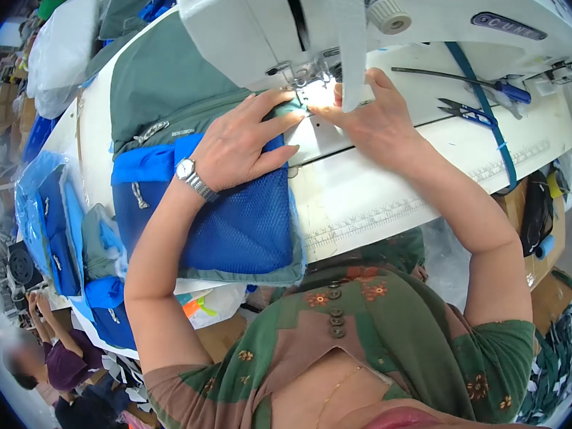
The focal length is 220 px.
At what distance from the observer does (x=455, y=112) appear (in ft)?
0.69

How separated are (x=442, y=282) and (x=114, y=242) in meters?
0.79

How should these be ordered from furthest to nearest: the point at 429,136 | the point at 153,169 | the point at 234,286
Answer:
the point at 234,286, the point at 153,169, the point at 429,136

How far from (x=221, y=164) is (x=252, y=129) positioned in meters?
0.05

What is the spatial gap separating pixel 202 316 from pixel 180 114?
0.61m

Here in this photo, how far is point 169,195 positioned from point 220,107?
0.14 metres

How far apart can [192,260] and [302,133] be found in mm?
227

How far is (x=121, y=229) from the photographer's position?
0.974 ft

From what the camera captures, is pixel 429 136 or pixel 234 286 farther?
pixel 234 286

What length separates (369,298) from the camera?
218mm

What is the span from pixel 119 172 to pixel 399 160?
39.0 cm

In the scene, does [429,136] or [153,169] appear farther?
[153,169]

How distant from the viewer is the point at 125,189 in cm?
28.3

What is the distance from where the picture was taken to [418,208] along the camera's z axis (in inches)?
9.84

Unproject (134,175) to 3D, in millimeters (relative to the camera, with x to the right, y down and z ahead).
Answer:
(-228, -57, 276)

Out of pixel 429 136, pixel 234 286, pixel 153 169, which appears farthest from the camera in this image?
pixel 234 286

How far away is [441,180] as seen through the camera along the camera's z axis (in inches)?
7.83

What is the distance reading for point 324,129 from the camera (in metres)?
0.26

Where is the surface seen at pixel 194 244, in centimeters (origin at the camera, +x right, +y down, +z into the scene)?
(-12.6, 4.1, 28.7)

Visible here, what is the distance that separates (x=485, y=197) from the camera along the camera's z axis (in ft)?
0.63

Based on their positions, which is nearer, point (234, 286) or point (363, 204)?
point (363, 204)

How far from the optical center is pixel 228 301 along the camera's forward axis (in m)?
0.57

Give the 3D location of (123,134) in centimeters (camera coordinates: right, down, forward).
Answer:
(-26.4, -12.7, 27.4)
